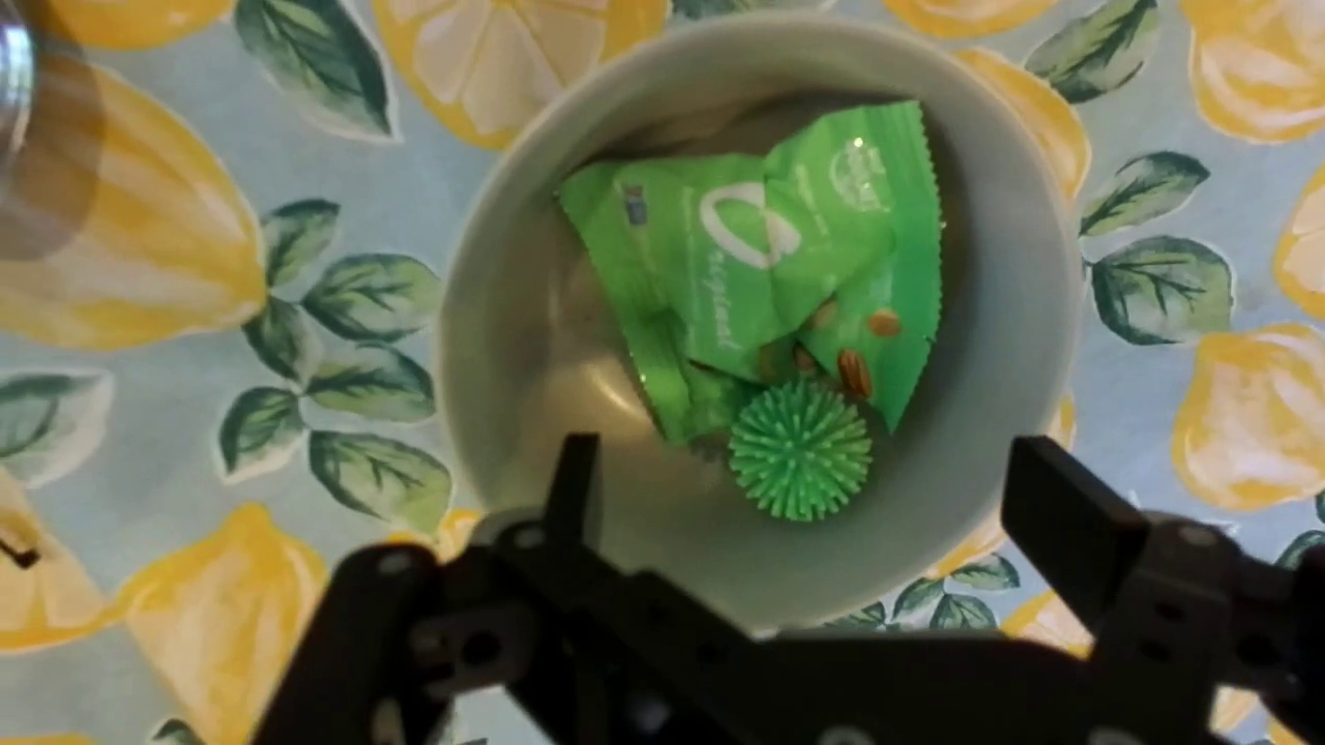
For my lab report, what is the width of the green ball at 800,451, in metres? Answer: 0.038 m.
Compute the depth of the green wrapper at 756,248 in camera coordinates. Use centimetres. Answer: 18.3 cm.
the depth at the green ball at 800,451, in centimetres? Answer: 19.8 cm.
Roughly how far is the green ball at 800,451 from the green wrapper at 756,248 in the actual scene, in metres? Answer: 0.054 m.
